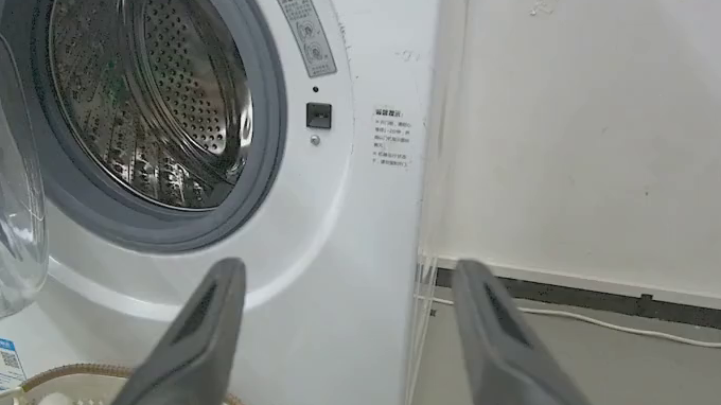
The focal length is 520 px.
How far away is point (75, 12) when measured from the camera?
0.594 meters

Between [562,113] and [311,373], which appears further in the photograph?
[562,113]

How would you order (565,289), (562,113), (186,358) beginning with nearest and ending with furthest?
(186,358) → (562,113) → (565,289)

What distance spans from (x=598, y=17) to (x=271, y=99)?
2.002ft

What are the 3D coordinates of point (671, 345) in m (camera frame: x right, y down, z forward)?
(0.551, 0.253, 0.924)

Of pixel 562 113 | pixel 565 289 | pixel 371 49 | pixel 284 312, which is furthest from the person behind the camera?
pixel 565 289

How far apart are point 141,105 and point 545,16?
628mm

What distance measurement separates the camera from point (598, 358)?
35.10 inches

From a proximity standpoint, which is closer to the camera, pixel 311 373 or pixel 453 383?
pixel 311 373

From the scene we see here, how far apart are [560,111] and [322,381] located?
614mm

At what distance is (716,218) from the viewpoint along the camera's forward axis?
90.1 centimetres

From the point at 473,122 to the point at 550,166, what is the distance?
15.6 cm

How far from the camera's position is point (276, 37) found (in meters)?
0.438

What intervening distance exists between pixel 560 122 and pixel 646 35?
0.172 m

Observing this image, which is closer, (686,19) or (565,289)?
(686,19)

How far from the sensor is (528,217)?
973 millimetres

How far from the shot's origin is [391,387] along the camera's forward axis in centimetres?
52.5

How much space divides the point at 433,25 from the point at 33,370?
2.215 feet

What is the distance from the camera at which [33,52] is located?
554 mm

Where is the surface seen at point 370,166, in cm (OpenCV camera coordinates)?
(0.7, -3.0, 43.9)

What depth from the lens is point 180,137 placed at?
0.855 meters

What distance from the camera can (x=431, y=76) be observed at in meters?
0.402

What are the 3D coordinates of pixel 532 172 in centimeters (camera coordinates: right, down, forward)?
(30.2, -5.3, 94.0)
